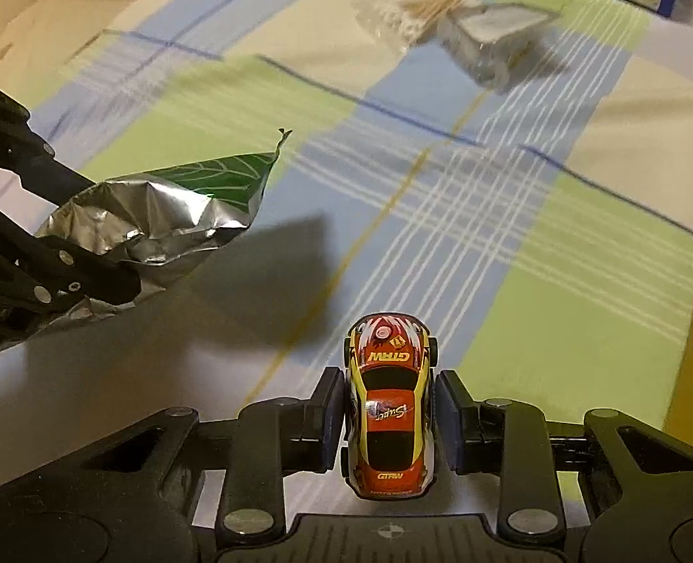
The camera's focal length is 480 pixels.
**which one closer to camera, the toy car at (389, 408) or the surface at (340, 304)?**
The toy car at (389, 408)

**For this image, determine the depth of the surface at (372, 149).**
11.6 in

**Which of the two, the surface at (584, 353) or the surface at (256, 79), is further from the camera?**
The surface at (256, 79)

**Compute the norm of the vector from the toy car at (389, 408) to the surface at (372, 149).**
7.8 in

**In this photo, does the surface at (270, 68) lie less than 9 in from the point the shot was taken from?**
No

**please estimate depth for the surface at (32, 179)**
7.4 in

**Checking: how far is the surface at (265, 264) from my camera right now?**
10.3 in

